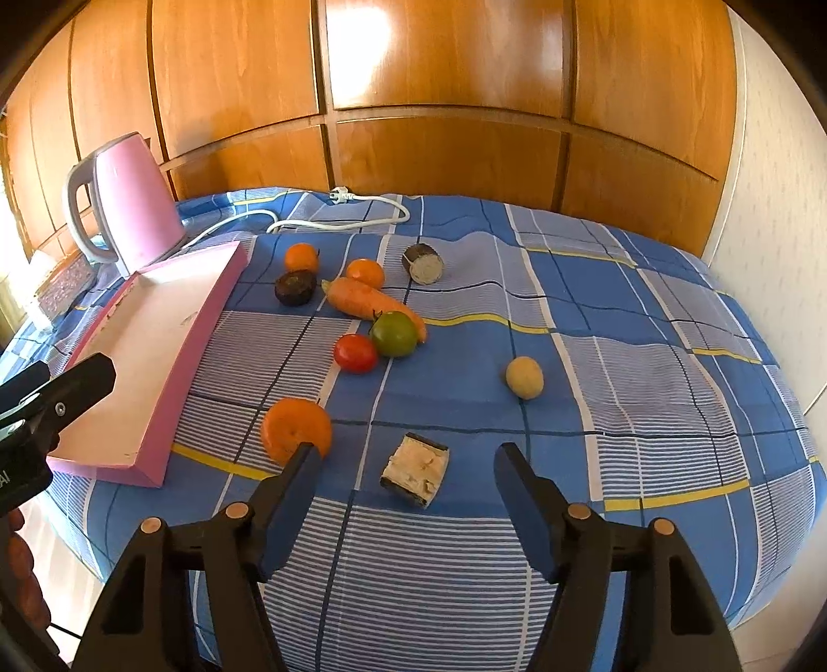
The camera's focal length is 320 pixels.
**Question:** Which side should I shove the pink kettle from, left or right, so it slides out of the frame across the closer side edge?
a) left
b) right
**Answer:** b

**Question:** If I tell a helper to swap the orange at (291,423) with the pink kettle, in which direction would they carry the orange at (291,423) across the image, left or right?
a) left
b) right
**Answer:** a

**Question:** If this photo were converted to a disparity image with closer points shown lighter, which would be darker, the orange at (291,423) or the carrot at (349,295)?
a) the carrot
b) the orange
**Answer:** a

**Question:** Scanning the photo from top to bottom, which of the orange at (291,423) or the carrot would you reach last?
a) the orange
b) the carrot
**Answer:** a

